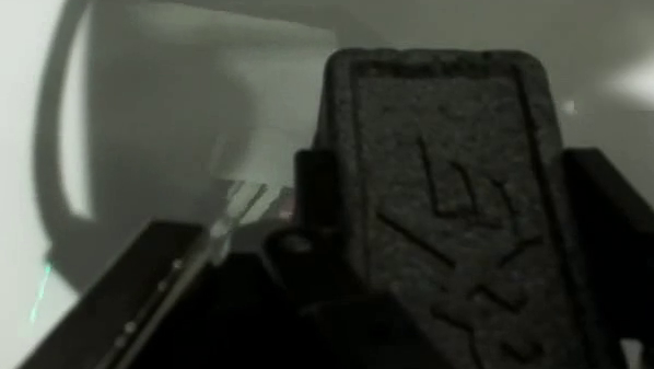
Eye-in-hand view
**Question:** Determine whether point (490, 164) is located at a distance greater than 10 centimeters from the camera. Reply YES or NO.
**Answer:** YES

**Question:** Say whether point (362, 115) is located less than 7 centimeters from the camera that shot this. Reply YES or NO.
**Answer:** NO

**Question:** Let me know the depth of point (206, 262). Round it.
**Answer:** 12 centimeters

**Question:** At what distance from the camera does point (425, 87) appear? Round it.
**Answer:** 18 centimeters

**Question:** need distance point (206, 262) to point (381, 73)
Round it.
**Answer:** 8 centimeters

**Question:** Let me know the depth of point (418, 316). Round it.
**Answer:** 15 centimeters

